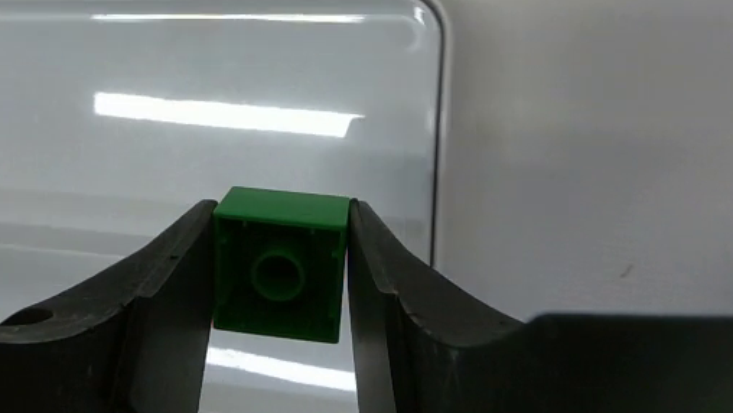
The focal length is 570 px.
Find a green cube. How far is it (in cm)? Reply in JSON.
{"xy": [280, 240], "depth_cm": 13.3}
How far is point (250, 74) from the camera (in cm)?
24.1
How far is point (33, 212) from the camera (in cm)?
26.6
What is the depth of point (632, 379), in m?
0.031
